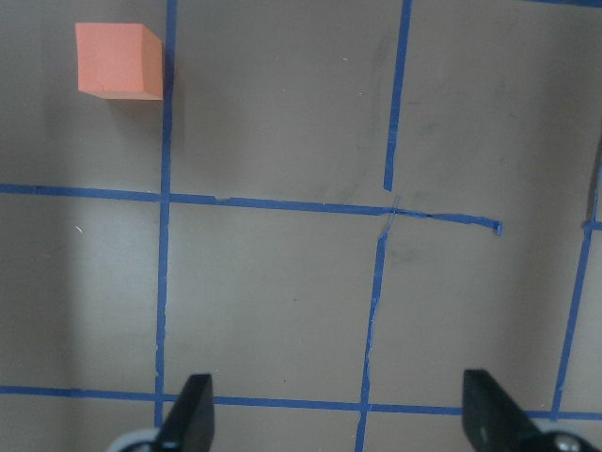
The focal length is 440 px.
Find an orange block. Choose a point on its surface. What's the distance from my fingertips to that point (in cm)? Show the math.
Where the fingertips would meet: at (335, 385), depth ≈ 16.0 cm
Orange block: at (118, 60), depth ≈ 40.1 cm
Forward = object depth - fingertip depth = 40.1 - 16.0 = 24.1 cm
Right of the fingertips ≈ -18.1 cm
Down from the fingertips ≈ -21.2 cm
Distance = √(forward² + right² + down²) = √(24.1² + (-18.1)² + (-21.2)²) = 36.8 cm
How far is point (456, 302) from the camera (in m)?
0.509
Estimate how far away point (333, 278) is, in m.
0.501
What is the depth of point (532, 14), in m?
0.460
